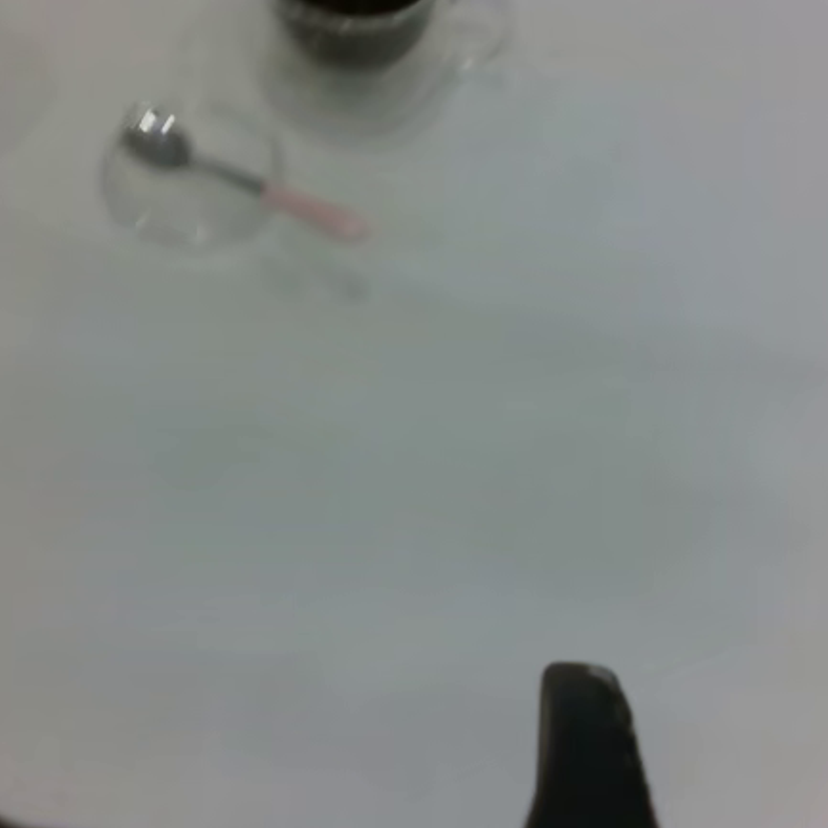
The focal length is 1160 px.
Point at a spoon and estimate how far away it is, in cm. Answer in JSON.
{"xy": [157, 140], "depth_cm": 56.1}
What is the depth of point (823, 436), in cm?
51.5
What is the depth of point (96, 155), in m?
0.561
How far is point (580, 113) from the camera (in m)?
0.586
